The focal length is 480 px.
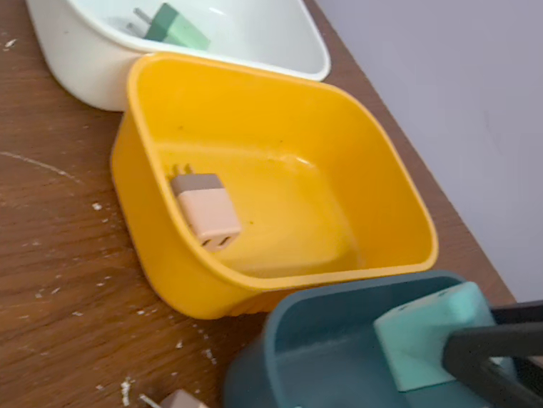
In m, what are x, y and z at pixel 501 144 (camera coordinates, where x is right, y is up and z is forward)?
(0.249, 0.051, 0.647)

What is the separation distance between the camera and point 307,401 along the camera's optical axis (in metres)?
0.324

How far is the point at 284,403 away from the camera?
230mm

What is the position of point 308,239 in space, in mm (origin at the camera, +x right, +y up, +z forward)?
(28, -31, 423)

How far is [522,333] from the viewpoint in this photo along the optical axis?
0.196 meters

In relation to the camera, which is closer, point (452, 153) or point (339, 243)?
point (339, 243)

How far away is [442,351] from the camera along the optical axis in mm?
221

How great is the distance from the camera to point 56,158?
1.016 ft

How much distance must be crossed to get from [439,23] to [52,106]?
1.641 feet

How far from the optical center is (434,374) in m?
0.224

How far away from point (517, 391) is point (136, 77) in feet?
0.797

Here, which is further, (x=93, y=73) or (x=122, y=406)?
(x=93, y=73)

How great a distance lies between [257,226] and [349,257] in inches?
3.77

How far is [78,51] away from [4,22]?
76mm

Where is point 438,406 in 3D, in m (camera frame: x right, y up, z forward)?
(0.075, -0.088, 0.228)

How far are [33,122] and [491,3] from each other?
0.529m

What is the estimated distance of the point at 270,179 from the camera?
17.13 inches

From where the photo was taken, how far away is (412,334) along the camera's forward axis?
0.227 meters

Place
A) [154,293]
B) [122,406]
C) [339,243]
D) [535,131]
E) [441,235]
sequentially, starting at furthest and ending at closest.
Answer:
[535,131] > [441,235] > [339,243] > [154,293] > [122,406]

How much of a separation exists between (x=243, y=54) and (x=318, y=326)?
28.5 centimetres

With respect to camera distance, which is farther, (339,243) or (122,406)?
(339,243)

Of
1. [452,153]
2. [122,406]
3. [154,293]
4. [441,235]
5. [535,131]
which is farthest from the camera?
[452,153]

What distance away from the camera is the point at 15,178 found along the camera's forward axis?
282mm
